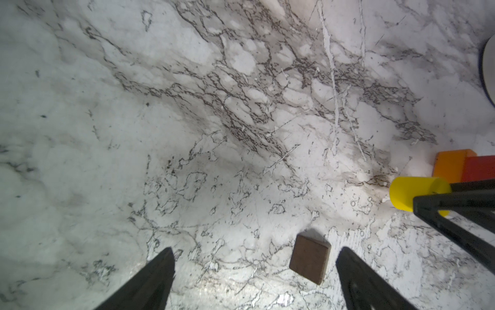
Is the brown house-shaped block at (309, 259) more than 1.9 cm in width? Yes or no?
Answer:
yes
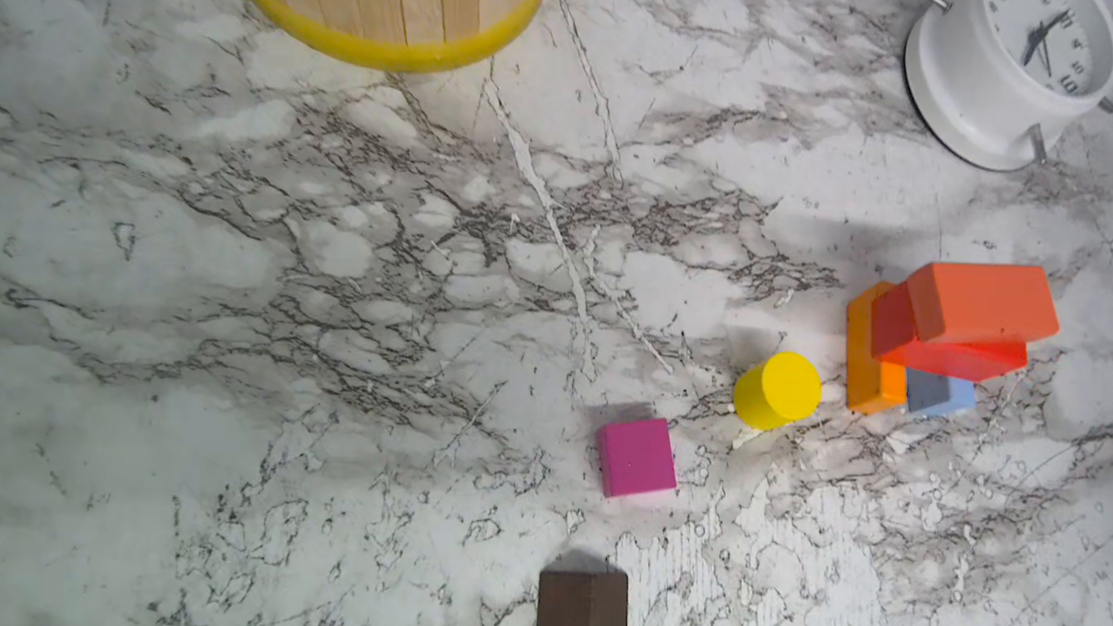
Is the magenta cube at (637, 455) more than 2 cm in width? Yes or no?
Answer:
yes
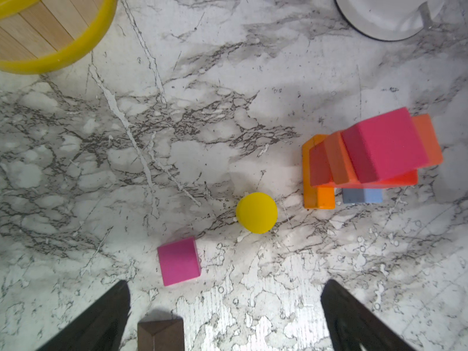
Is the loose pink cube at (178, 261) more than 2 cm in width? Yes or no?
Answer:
yes
